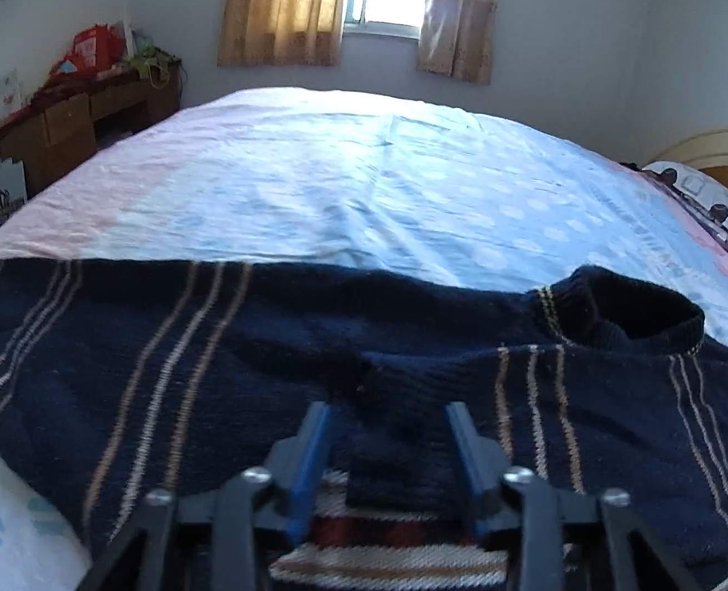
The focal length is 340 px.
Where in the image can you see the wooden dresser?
(71, 125)

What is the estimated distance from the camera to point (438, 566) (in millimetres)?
90

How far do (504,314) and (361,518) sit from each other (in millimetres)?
141

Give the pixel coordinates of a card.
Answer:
(6,93)

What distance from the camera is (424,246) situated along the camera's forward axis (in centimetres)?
26.9

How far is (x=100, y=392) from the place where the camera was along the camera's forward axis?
133mm

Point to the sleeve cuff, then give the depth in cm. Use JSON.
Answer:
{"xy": [400, 435], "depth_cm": 12.6}

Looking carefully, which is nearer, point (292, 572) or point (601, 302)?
point (292, 572)

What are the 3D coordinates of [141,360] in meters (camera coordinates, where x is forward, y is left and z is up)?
(0.155, 0.123, -0.033)

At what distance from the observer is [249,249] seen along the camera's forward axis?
0.828 feet

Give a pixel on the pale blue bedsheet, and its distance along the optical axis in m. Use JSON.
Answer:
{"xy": [395, 197], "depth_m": 0.338}

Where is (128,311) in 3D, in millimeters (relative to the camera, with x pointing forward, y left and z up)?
(182, 155, -7)

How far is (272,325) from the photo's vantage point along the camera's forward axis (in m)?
0.175

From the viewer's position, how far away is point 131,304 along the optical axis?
186 mm

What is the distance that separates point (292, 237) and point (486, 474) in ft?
0.763

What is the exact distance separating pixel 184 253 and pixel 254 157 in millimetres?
223

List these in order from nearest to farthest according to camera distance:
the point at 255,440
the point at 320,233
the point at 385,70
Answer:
the point at 255,440
the point at 320,233
the point at 385,70

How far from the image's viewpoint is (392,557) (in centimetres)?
9.3

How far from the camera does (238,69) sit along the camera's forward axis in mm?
1661

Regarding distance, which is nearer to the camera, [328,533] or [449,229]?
[328,533]

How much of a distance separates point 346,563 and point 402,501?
32 millimetres
